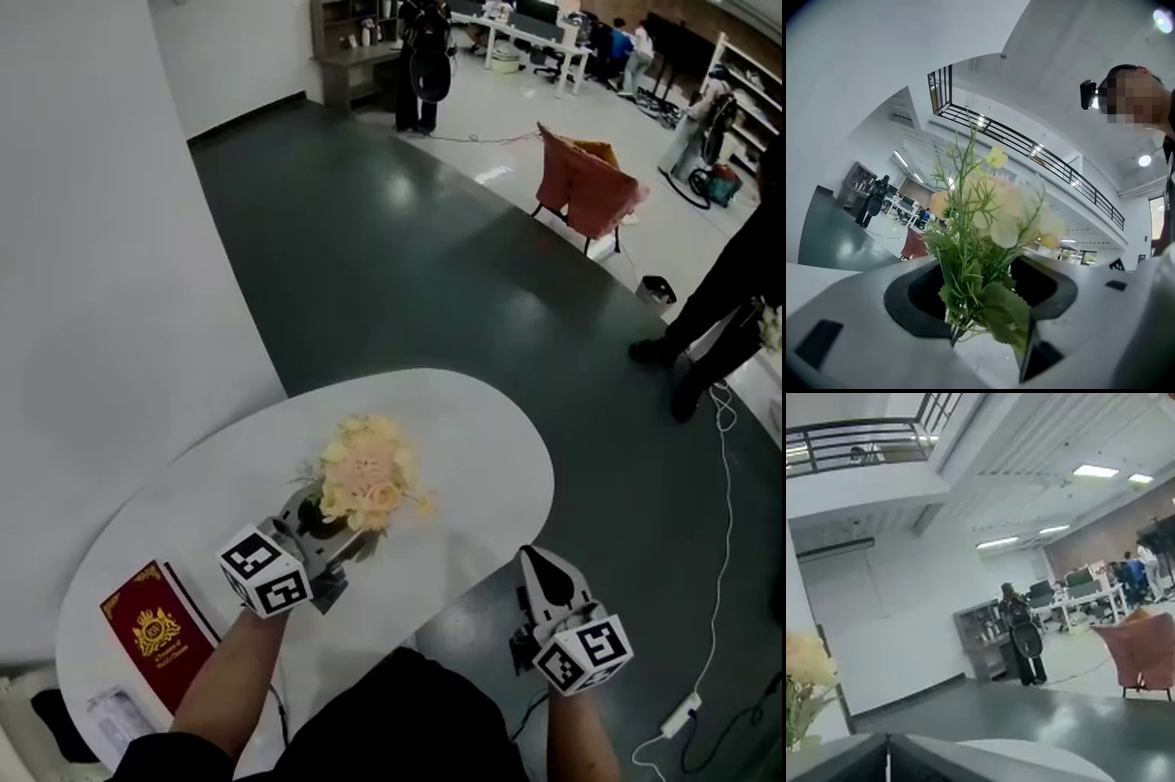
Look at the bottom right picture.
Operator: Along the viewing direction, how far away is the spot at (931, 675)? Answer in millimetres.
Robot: 3434 mm.
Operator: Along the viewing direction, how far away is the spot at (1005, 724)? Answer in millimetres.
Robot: 1937 mm.
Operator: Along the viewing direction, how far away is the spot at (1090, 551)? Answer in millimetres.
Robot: 6812 mm.
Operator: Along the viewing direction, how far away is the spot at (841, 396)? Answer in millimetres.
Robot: 3864 mm.
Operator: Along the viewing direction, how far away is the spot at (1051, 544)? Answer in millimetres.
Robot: 7450 mm.
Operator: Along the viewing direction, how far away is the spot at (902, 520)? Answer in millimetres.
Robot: 3518 mm.
